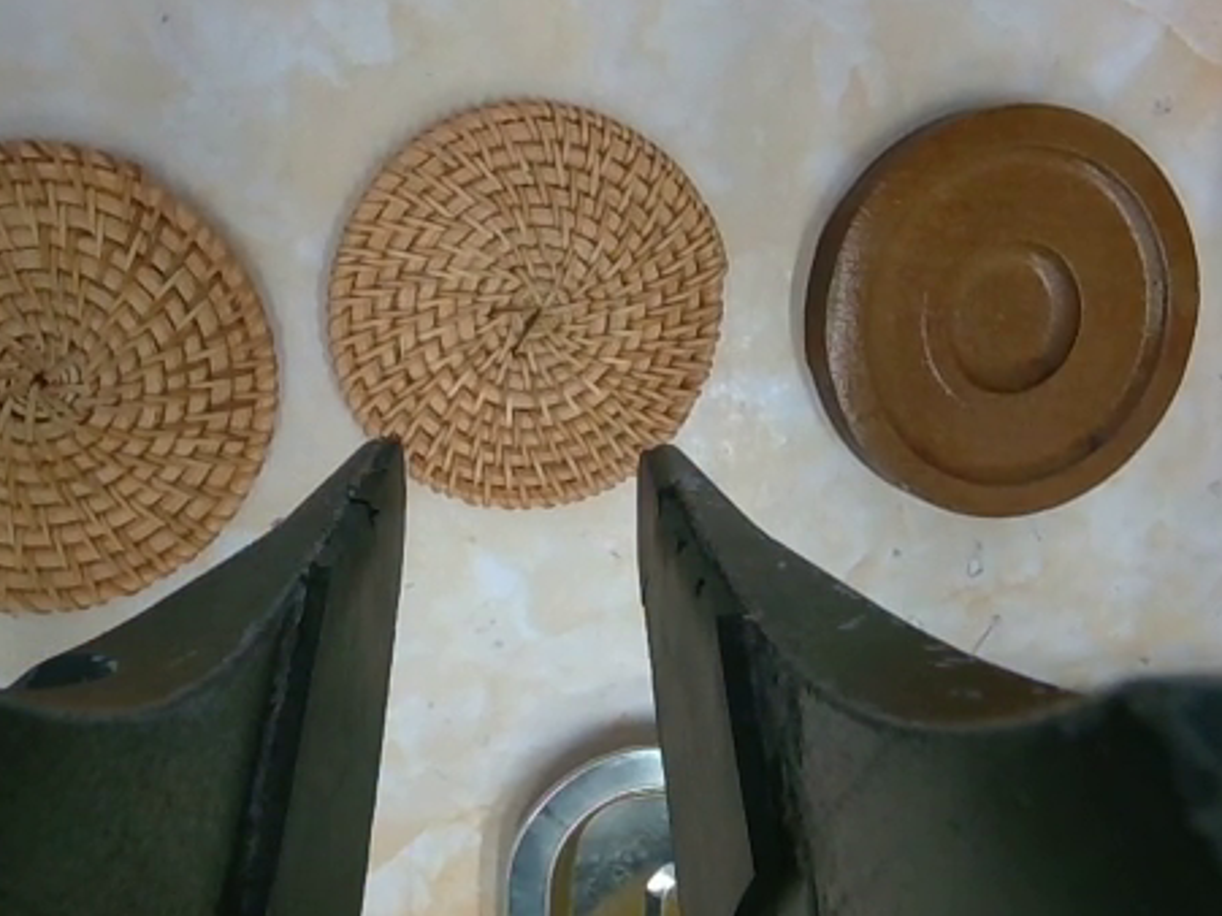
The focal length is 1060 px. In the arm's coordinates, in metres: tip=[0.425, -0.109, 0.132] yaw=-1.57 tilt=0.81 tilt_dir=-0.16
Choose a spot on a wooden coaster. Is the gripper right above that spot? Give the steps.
Wooden coaster: pixel (1003, 288)
Spot straight below the gripper: (452, 385)
Error right in the image ≈ 0.147 m
Error up in the image ≈ 0.022 m
Image right, in the arm's axes = (cos(yaw), sin(yaw)) = (cos(-1.57), sin(-1.57)) = (0.001, -1.000)
Image up, in the arm's axes = (-sin(yaw), cos(yaw)) = (1.000, 0.001)
Move = error right × image right + error up × image up = 0.147 × (0.001, -1.000) + 0.022 × (1.000, 0.001) = (0.022, -0.147) m
Goal = tip + move = (0.425, -0.109) + (0.022, -0.147) = (0.447, -0.256) m
Length of the move = √(0.022² + (-0.147)²) = 0.149 m
Lined up (within 0.02 m)? 0.149 ≥ 0.02, so no
